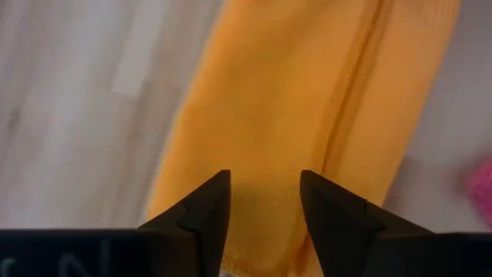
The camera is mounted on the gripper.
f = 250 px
Q: Estimate the sideways and vertical offset of the yellow cloth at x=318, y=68 from the gripper's line of sight. Measure in millimetres. No need to be exact. Answer in a sentence.
A: The gripper is lined up with the yellow cloth once it moves 28 mm to the right and 46 mm up.
